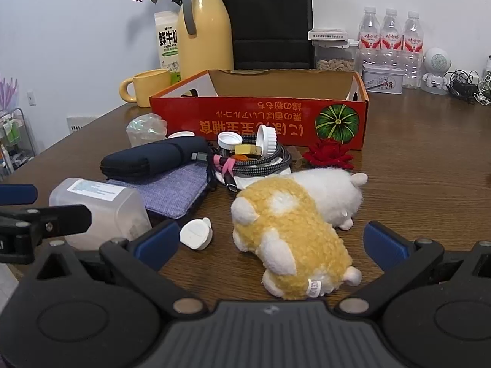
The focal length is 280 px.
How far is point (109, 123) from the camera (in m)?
0.539
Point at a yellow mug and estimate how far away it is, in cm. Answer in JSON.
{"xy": [148, 83], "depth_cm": 59.8}
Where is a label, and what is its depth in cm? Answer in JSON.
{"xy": [86, 187], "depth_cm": 19.4}
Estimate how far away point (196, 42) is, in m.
0.604
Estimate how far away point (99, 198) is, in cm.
18.3
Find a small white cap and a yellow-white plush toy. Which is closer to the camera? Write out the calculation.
Small white cap: pixel (228, 140), depth ≈ 34.2 cm
Yellow-white plush toy: pixel (279, 224), depth ≈ 18.2 cm
Depths: 18.2 < 34.2
Closer: yellow-white plush toy
